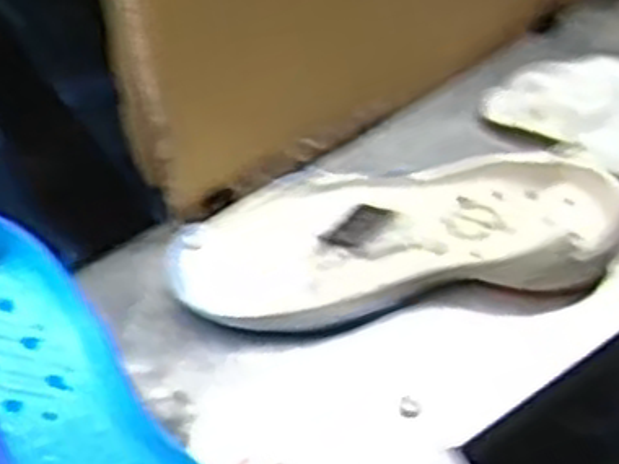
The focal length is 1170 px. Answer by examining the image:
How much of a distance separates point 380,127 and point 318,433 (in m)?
0.232

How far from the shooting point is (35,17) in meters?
0.987

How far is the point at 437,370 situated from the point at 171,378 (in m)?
0.172

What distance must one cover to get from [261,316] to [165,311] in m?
0.066

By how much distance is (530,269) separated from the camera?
733 mm

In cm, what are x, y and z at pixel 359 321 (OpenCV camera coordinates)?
(3.2, 5.7, 74.7)

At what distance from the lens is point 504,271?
0.734m

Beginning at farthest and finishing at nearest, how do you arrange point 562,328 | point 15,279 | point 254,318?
1. point 562,328
2. point 254,318
3. point 15,279

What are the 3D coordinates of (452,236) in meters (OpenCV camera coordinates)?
(0.092, 0.003, 0.763)

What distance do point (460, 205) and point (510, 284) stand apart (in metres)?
0.067

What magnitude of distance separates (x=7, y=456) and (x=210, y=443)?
28.0 cm

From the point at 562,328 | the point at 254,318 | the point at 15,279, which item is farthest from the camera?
the point at 562,328

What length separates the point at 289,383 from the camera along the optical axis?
73.8 cm

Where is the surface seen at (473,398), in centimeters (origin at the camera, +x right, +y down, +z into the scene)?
(10.7, 10.9, 76.8)

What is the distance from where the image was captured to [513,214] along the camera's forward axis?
2.552ft

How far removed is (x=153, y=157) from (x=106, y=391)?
24.2 centimetres

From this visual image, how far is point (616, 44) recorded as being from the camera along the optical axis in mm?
917

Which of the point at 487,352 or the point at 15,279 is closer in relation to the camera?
the point at 15,279

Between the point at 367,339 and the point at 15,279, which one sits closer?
the point at 15,279

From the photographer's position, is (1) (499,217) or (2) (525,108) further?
(2) (525,108)

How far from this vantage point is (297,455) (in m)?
0.735

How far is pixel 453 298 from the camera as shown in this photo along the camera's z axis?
75.8 centimetres

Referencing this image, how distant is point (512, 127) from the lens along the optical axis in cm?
83.4
